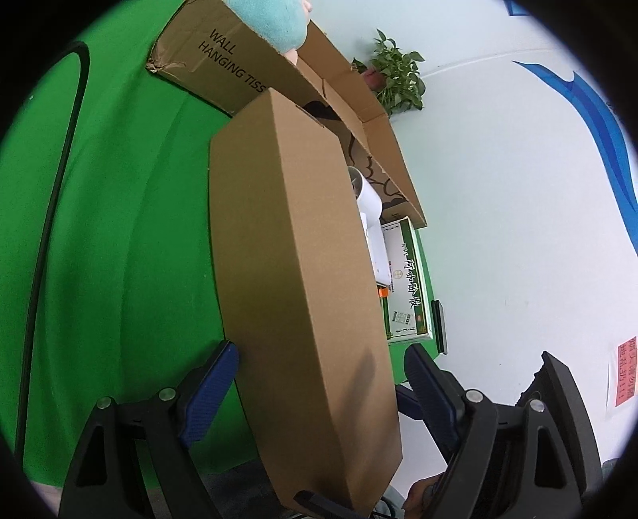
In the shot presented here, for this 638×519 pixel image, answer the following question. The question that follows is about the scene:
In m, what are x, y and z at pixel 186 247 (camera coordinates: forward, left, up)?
(0.119, 0.074, 0.016)

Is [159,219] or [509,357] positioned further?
[509,357]

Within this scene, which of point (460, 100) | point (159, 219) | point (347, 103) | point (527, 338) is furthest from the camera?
point (460, 100)

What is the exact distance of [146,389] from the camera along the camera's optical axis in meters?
0.081

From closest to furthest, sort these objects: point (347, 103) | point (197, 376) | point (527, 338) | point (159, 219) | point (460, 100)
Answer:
1. point (197, 376)
2. point (159, 219)
3. point (347, 103)
4. point (527, 338)
5. point (460, 100)

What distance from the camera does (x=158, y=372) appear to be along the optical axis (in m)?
0.089

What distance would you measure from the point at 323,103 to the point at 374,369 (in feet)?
0.665

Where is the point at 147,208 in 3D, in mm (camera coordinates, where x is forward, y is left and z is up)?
(102, 91, 36)

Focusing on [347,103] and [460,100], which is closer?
[347,103]

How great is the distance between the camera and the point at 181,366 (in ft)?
0.329

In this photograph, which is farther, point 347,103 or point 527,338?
point 527,338

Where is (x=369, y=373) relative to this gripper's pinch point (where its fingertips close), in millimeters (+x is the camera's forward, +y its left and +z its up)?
(5, -29, -22)

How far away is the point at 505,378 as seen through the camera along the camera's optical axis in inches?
23.12

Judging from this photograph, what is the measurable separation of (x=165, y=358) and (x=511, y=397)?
3.008 feet

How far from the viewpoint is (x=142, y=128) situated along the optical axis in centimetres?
10.0

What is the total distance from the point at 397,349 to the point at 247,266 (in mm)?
293

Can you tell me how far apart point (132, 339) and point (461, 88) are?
4.930ft

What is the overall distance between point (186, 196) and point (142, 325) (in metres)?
0.079

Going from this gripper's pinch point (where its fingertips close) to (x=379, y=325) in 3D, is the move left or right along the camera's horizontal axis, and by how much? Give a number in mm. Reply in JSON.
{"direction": "right", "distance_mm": 39}

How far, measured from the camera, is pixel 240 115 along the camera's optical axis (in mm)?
130

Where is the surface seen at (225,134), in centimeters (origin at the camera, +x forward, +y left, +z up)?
(13.6, 6.4, 9.5)

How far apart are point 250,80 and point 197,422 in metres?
0.211

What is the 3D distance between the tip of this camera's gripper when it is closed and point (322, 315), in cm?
2.7

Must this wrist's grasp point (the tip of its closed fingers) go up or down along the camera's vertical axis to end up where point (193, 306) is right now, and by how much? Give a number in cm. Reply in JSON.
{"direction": "up", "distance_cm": 1.9}

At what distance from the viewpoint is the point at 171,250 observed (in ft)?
0.366

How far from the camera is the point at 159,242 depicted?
0.106 m

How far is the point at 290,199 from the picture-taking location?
0.110 meters
